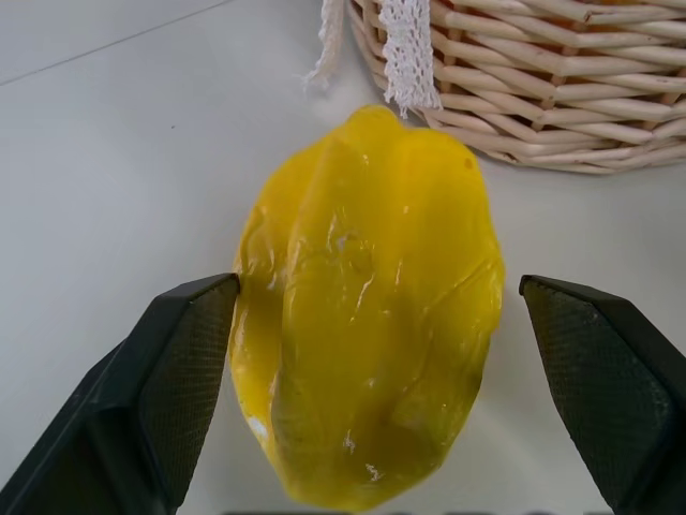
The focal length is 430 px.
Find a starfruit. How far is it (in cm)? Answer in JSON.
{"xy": [370, 268], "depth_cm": 8.2}
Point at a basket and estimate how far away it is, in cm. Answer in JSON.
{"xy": [555, 85], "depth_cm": 12.9}
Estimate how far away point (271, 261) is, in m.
0.097
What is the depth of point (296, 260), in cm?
8.3
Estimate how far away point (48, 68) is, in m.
0.220
